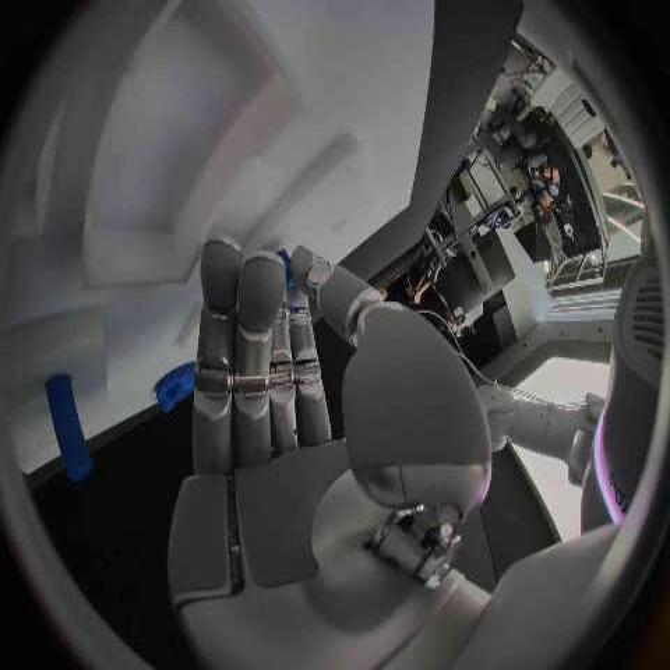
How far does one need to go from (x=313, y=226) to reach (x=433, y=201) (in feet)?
0.84

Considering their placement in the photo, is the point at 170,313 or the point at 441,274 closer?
the point at 170,313

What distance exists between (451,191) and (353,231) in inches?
52.21

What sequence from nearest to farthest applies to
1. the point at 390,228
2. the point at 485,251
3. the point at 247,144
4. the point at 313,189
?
the point at 247,144 → the point at 313,189 → the point at 390,228 → the point at 485,251

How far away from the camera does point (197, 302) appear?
0.11 meters

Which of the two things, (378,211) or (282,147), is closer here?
(282,147)

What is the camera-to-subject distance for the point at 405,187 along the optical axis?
165 mm

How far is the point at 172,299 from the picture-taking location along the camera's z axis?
0.09 metres

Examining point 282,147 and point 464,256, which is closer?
point 282,147

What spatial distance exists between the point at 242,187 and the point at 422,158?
0.16m

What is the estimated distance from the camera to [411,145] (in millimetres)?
106

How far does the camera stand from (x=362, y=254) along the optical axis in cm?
30.9

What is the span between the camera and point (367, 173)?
0.11m

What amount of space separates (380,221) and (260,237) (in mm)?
160

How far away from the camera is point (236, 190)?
2.64 inches

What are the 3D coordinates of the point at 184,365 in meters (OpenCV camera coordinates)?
(-0.169, 0.028, 0.179)

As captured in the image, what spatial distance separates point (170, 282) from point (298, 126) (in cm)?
9.1

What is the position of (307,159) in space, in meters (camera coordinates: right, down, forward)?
(-0.011, -0.069, 0.076)

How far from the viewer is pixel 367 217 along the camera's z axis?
177 millimetres

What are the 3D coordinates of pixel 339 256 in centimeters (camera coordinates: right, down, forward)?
(1.3, -8.1, 23.2)

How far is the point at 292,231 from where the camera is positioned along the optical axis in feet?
0.39

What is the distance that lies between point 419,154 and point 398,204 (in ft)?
0.24

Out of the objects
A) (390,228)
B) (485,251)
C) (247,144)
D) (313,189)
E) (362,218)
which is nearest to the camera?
(247,144)
